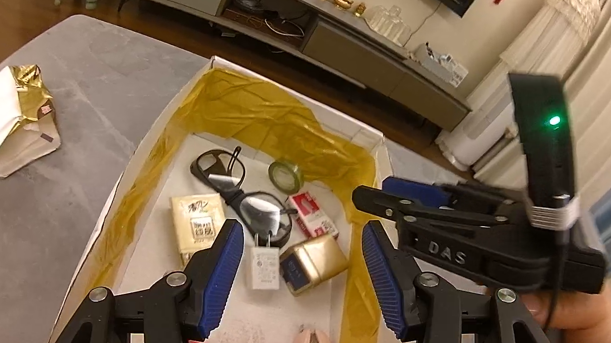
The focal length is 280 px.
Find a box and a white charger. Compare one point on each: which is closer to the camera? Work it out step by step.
Box: pixel (158, 136), depth ≈ 20.3 cm
White charger: pixel (265, 267), depth ≈ 25.0 cm
Compare the depths: 20.3 < 25.0
Closer: box
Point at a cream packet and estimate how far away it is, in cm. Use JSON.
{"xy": [196, 222], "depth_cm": 24.8}
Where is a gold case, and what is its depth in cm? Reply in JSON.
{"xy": [315, 262], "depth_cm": 25.4}
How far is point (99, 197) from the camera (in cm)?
23.3
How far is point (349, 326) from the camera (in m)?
0.231
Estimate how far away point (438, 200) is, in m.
0.195
